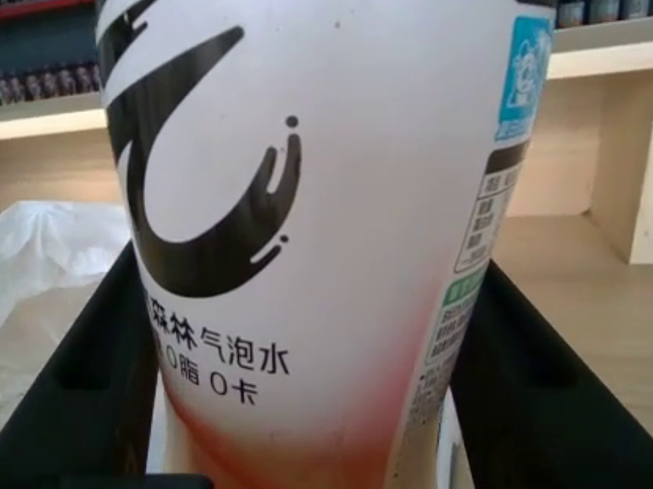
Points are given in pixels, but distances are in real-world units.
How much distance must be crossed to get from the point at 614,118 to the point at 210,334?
0.505 metres

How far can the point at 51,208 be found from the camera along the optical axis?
411 millimetres

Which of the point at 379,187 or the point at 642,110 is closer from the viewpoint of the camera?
the point at 379,187

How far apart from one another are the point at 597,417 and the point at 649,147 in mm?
438

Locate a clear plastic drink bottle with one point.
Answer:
(295,206)

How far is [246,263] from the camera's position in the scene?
6.9 centimetres

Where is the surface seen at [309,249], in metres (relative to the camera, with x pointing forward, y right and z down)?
(0.068, -0.002, 0.001)

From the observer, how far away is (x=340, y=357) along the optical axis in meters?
0.076

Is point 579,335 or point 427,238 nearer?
point 427,238

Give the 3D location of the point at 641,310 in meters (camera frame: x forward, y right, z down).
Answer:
(0.399, 0.224, 0.048)

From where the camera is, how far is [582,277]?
1.458ft

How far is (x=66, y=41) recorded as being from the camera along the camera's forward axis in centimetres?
199.0

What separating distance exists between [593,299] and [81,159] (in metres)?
0.579

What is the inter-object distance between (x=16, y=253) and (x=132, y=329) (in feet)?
1.292

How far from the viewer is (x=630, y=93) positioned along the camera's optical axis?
18.42 inches

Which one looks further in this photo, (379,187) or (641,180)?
(641,180)

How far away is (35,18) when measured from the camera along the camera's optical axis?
195.9cm

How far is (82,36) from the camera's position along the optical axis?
1983 millimetres
